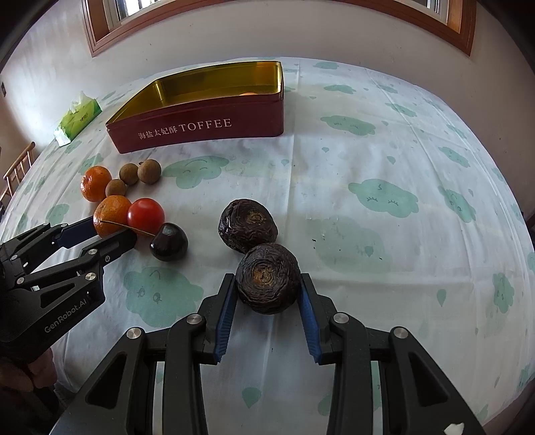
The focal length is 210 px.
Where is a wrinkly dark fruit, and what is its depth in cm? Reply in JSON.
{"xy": [268, 274], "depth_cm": 10.4}
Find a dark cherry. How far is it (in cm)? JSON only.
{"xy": [170, 243], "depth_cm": 12.6}
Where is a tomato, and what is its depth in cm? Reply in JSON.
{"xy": [145, 213], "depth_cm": 13.4}
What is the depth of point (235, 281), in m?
0.110
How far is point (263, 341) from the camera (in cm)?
10.9
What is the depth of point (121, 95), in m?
0.416
